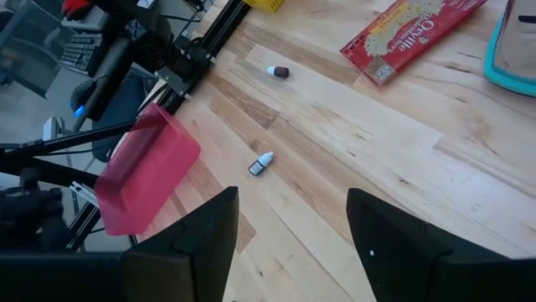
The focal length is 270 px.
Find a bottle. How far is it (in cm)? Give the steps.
Position in the image: (263, 162)
Opposite edges: (251, 173), (272, 152)
Size in the image = sqrt((272 - 251)^2 + (173 - 152)^2) = 30 px
Real size ≈ 5.0 cm
Distance = focal length * real size / size in the image = 270 * 5.0 / 30 = 45.0 cm
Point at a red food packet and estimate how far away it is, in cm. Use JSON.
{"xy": [415, 21], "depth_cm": 37.9}
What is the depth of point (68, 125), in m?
0.92
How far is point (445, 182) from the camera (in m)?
0.30
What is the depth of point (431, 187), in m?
0.31
